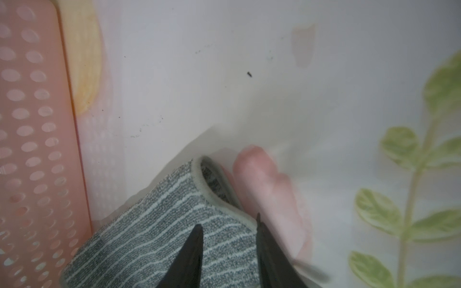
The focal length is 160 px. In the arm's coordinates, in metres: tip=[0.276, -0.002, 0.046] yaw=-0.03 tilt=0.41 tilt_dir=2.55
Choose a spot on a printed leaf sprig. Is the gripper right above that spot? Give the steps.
Printed leaf sprig: pixel (418, 157)
Going straight down, the gripper lands at: (245, 198)
Error right in the image: about 0.093 m
Error up in the image: about 0.045 m
Image right, in the arm's axes = (cos(yaw), sin(yaw)) = (cos(-0.03), sin(-0.03)) = (1.000, -0.030)
Image up, in the arm's axes = (-sin(yaw), cos(yaw)) = (0.030, 1.000)
Move = error right * image right + error up * image up = 0.093 * (1.000, -0.030) + 0.045 * (0.030, 1.000) = (0.094, 0.042) m
Goal = tip + move = (0.276, -0.002) + (0.094, 0.042) = (0.370, 0.040) m
Length of the move = sqrt(0.094^2 + 0.042^2) = 0.103 m
Lined up (within 0.02 m)? 0.103 >= 0.02, so no
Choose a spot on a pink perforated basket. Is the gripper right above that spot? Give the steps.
Pink perforated basket: pixel (45, 228)
Going straight down, the gripper lands at: (245, 198)
Error right in the image: about -0.216 m
Error up in the image: about -0.062 m
Image right, in the arm's axes = (cos(yaw), sin(yaw)) = (cos(-0.03), sin(-0.03)) = (1.000, -0.030)
Image up, in the arm's axes = (-sin(yaw), cos(yaw)) = (0.030, 1.000)
Move = error right * image right + error up * image up = -0.216 * (1.000, -0.030) + (-0.062) * (0.030, 1.000) = (-0.218, -0.056) m
Goal = tip + move = (0.276, -0.002) + (-0.218, -0.056) = (0.058, -0.058) m
Length of the move = sqrt((-0.218)^2 + (-0.056)^2) = 0.225 m
Lined up (within 0.02 m)? 0.225 >= 0.02, so no
